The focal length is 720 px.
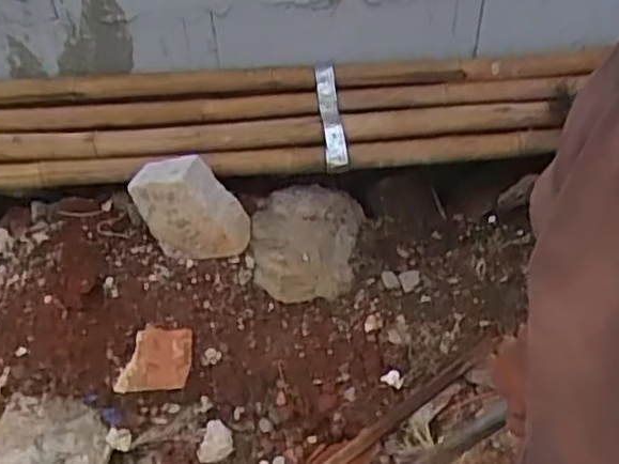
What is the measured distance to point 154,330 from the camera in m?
1.45

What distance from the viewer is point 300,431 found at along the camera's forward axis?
4.846 ft

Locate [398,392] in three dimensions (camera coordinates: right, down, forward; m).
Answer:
(0.176, 0.319, 1.428)

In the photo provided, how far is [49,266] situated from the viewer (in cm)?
151.6

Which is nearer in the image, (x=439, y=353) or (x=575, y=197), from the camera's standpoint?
(x=575, y=197)

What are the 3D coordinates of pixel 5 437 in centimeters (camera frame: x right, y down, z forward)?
(-61.8, 41.9, 148.8)

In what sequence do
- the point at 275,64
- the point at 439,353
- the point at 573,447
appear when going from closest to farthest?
the point at 573,447, the point at 439,353, the point at 275,64

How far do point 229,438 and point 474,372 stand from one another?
502 millimetres

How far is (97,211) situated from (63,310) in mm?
242

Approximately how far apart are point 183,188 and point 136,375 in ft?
1.25

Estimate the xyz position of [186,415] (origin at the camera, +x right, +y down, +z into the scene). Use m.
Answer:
(-0.248, 0.370, 1.465)

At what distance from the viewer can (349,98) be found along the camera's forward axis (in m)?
1.62

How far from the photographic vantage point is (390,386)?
1439 millimetres

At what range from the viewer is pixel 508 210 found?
5.564 feet

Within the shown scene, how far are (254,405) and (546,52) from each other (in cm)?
101.0

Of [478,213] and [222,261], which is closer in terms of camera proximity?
[222,261]

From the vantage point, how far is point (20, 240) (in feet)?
5.35

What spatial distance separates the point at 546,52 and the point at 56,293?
1183 millimetres

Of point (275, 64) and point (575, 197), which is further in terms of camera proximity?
point (275, 64)

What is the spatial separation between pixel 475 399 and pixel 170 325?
62.3 cm

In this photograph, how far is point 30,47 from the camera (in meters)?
1.62

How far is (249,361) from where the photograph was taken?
1.48 metres

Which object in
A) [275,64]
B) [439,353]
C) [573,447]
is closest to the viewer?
[573,447]
